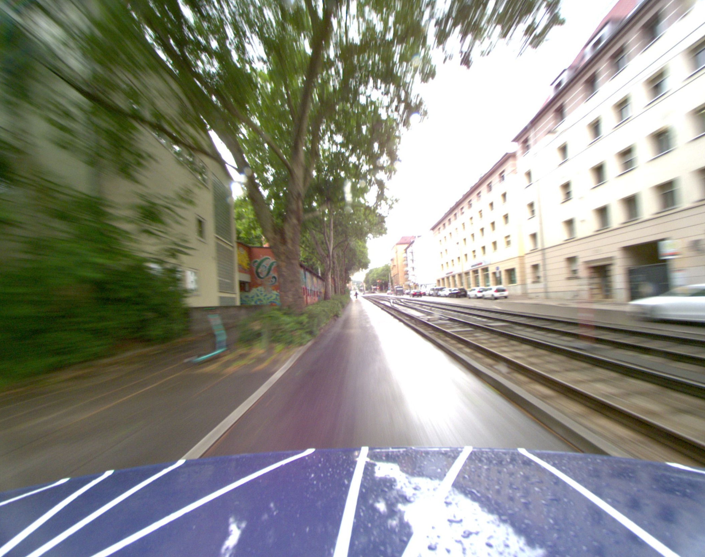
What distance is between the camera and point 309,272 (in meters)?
40.1

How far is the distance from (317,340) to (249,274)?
16.2 meters

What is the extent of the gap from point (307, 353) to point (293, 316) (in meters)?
2.28

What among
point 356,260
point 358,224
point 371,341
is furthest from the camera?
point 356,260

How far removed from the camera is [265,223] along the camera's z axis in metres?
10.6

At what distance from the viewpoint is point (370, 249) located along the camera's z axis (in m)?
78.1

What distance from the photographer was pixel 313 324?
10.0 meters

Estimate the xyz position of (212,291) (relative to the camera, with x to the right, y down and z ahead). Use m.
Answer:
(-7.45, 0.72, 16.64)

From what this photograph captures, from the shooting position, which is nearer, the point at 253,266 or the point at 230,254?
the point at 230,254

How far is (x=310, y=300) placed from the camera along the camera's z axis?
39416 mm

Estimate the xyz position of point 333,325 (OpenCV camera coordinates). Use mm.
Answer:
(-948, 2387, 15598)

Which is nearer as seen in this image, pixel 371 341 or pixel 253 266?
pixel 371 341

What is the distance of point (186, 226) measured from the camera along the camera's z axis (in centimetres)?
1420

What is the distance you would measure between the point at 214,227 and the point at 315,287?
91.0ft

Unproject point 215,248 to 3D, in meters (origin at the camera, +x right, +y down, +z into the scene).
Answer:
(-7.68, -1.69, 17.60)

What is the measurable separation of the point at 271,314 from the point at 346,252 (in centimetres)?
4619

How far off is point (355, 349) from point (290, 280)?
11.5ft

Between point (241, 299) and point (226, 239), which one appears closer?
point (226, 239)

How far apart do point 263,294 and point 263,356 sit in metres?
18.3

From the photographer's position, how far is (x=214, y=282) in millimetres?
17010

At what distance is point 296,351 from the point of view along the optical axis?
26.7ft

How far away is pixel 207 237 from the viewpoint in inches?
653

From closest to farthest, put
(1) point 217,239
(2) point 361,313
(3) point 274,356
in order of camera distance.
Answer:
1. (3) point 274,356
2. (1) point 217,239
3. (2) point 361,313
